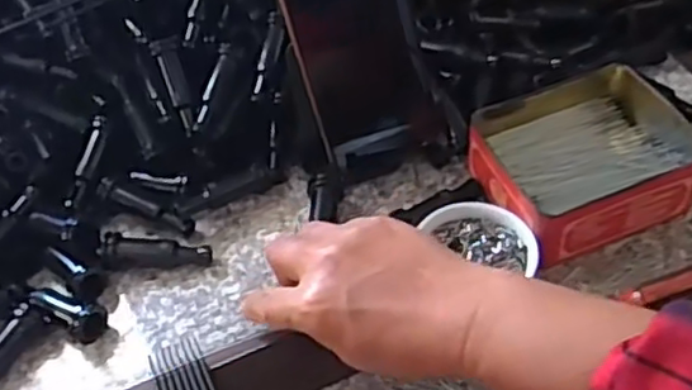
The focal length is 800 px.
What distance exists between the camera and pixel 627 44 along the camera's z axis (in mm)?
604

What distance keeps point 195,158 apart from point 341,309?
0.202 metres

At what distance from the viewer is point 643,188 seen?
47.9 centimetres

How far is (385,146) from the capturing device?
1.909 feet

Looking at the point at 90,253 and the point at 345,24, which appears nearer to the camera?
the point at 90,253

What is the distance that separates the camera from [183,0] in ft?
1.826

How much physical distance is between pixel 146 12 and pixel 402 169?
0.214m

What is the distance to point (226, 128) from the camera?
1.762 feet

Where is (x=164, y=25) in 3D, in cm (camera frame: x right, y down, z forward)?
(-13.1, -12.1, 57.3)

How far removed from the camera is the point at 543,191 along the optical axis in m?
0.515

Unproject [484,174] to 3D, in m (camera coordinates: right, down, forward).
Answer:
(0.089, -0.013, 0.513)

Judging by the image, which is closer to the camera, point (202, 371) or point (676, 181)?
point (202, 371)

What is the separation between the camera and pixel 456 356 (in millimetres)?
363

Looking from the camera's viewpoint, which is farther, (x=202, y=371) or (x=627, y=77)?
(x=627, y=77)

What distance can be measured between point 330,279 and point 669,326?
0.152 meters

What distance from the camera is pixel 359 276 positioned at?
38.2cm

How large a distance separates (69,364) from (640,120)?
1.321ft

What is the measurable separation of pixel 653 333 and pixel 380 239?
134mm

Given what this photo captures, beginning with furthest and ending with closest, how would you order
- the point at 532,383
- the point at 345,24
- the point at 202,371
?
the point at 345,24, the point at 202,371, the point at 532,383

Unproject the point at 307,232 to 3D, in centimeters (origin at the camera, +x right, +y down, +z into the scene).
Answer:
(-2.0, 2.0, 42.4)

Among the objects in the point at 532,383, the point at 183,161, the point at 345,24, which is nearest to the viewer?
the point at 532,383

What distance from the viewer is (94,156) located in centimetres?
53.8

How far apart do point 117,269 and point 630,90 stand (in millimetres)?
359
